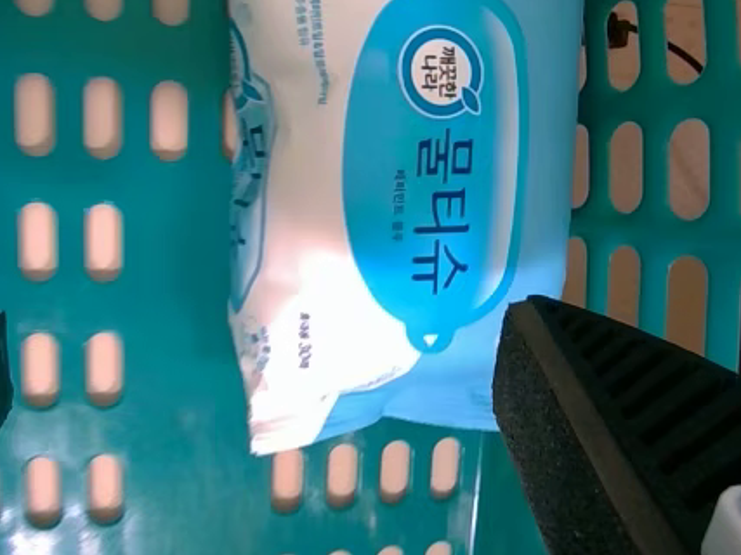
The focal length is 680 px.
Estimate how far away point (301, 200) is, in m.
0.155
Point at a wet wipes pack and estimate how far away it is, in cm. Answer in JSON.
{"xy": [405, 16], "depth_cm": 15.0}
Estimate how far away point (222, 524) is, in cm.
21.3
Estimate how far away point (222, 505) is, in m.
0.212
